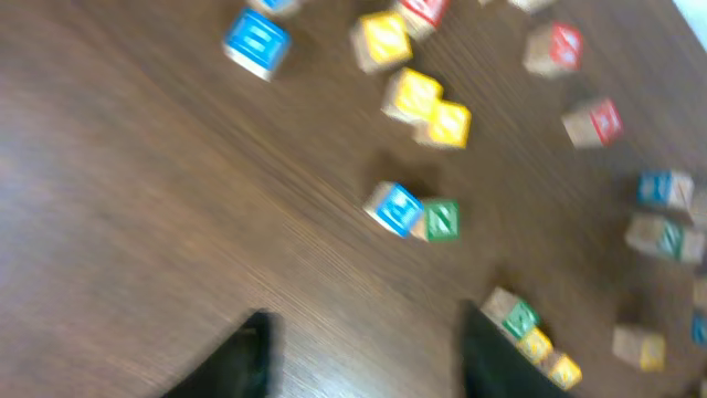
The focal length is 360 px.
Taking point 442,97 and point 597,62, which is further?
point 597,62

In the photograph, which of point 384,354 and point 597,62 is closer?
point 384,354

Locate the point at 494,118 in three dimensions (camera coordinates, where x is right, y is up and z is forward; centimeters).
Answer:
(13.0, 7.5, 33.3)

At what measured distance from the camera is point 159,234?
263mm

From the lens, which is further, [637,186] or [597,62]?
[637,186]

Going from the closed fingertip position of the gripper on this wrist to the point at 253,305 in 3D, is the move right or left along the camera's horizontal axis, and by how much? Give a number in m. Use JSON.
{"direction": "left", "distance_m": 0.079}

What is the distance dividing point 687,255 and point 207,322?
0.475 meters

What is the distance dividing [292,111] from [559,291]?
0.320 metres

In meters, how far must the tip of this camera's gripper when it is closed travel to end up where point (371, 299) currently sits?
0.223

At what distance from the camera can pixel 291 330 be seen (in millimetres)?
294

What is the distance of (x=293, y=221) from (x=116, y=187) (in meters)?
0.128

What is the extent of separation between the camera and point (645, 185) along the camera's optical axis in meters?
0.382

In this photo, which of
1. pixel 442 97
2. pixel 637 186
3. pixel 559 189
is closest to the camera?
pixel 442 97

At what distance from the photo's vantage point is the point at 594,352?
38.7 cm

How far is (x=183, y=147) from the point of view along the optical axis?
263 millimetres

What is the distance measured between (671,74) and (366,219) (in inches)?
14.99

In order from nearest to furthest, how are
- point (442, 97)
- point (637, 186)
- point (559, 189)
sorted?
1. point (442, 97)
2. point (559, 189)
3. point (637, 186)

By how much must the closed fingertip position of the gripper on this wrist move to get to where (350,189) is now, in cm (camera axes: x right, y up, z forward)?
(-0.2, 4.2, 20.5)

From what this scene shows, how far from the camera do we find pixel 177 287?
0.881 ft

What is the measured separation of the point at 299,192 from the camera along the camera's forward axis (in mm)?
289

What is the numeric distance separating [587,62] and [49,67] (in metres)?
0.458

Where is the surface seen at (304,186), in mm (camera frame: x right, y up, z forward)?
(-40, 11, 289)

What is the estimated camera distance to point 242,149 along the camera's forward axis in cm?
27.5

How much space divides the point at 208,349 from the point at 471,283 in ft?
0.772

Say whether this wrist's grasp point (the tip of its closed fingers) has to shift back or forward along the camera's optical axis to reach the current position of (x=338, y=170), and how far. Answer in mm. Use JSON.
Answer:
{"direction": "forward", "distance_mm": 201}

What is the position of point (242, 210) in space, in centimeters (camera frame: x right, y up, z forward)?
(-8.7, -0.8, 27.8)

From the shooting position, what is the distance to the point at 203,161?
268 millimetres
